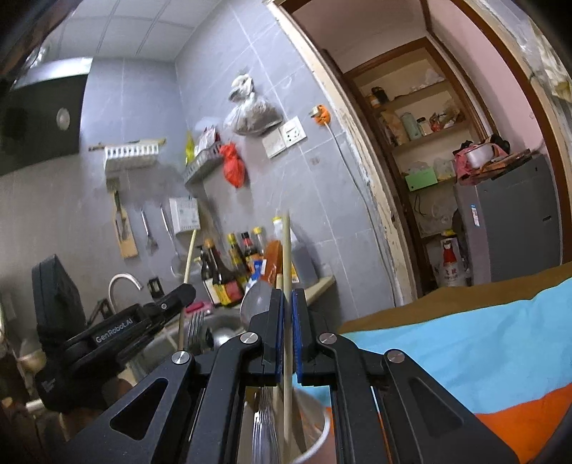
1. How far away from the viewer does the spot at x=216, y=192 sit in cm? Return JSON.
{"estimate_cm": 100.3}
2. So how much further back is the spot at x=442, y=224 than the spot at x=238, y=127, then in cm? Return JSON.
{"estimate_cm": 73.2}
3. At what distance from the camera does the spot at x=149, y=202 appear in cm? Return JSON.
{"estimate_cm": 82.9}
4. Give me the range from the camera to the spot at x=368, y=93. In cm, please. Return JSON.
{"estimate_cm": 157.6}
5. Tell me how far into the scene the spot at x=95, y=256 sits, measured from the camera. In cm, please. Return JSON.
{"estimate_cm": 60.4}
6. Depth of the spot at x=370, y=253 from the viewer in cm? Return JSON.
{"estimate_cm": 63.8}
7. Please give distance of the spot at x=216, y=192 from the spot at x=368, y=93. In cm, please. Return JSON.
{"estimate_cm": 165.7}
